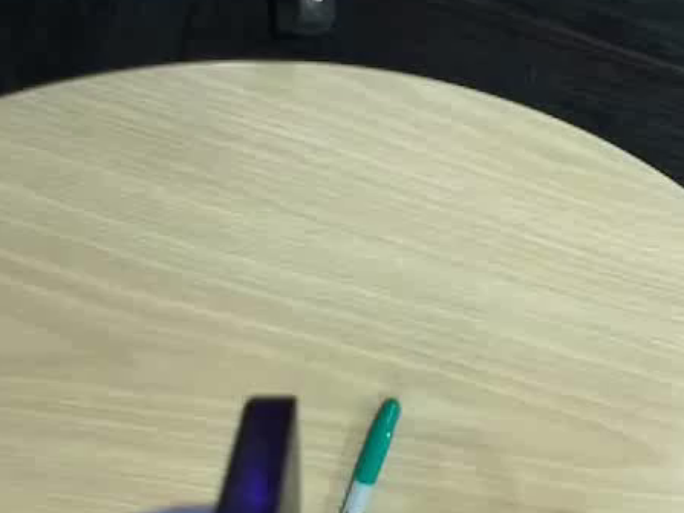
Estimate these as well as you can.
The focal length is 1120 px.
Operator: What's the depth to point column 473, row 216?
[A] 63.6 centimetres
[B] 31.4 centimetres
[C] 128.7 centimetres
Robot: A
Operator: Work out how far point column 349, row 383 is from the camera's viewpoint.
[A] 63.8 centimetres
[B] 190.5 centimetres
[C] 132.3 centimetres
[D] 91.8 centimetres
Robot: A
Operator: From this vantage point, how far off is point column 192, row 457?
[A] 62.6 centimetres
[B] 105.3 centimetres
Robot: A
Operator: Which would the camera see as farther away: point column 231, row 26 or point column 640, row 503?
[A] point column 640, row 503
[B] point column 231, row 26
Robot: B
